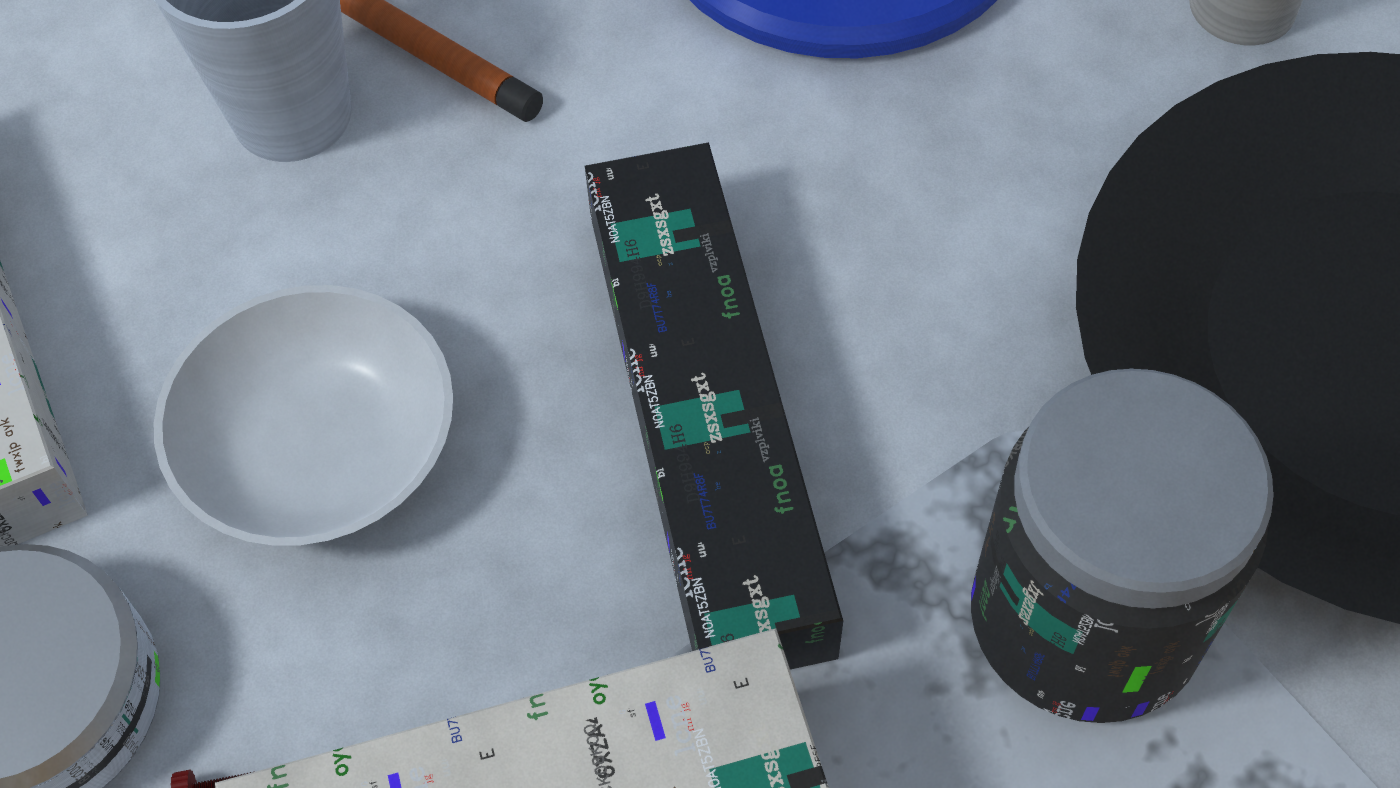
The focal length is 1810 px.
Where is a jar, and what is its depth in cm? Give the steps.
Pixel: (1119, 543)
Opposite edges: (1002, 476), (1229, 612)
Span in pixels = √((1229 - 1002)² + (612 - 476)²) = 265 px
Physical span ≈ 7.5 cm
Distance from the camera = focal length × physical span / span in pixels = 1810 × 7.5 / 265 = 51.2 cm
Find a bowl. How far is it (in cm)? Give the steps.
Pixel: (303, 415)
Opposite edges: (159, 463), (447, 367)
Span in pixels = √((447 - 159)² + (463 - 367)²) = 304 px
Physical span ≈ 10.2 cm
Distance from the camera = focal length × physical span / span in pixels = 1810 × 10.2 / 304 = 60.7 cm
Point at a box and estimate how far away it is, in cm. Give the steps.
Pixel: (710, 408)
Opposite edges: (640, 429), (779, 396)
Span in pixels = √((779 - 640)² + (429 - 396)²) = 143 px
Physical span ≈ 4.8 cm
Distance from the camera = focal length × physical span / span in pixels = 1810 × 4.8 / 143 = 60.8 cm
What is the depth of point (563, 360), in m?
0.657
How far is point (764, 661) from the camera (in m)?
0.534
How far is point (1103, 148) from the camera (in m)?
0.701
